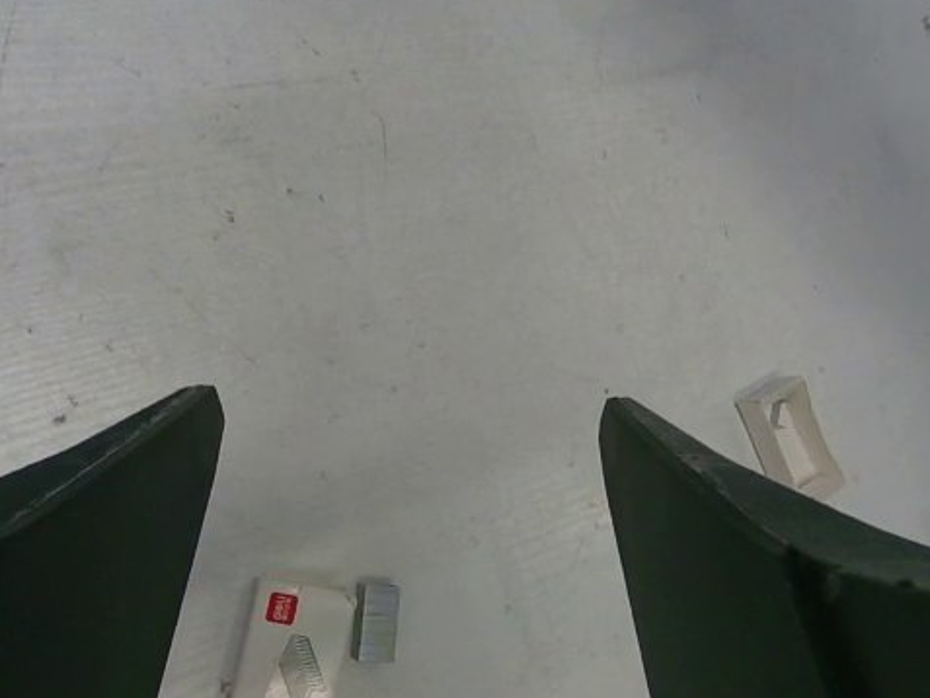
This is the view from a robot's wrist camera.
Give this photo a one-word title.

Staples

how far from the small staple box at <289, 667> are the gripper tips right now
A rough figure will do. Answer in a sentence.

The small staple box at <289, 667> sits 12 centimetres from the gripper's fingertips.

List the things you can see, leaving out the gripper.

A printed staple box, a block of staples, an open empty little box

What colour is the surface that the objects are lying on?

Light grey

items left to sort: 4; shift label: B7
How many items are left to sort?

4 items

